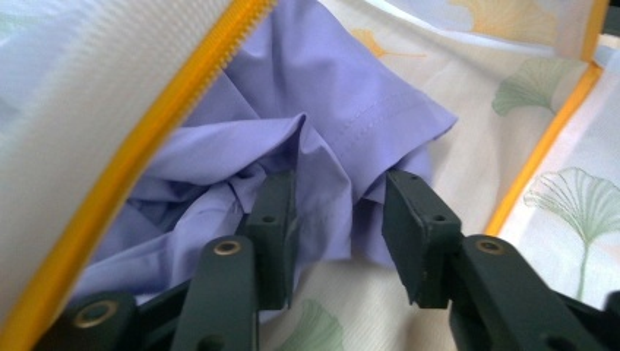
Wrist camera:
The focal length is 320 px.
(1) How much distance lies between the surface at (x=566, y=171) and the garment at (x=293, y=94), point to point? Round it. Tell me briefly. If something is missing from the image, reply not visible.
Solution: About 0.15 m, straight-line.
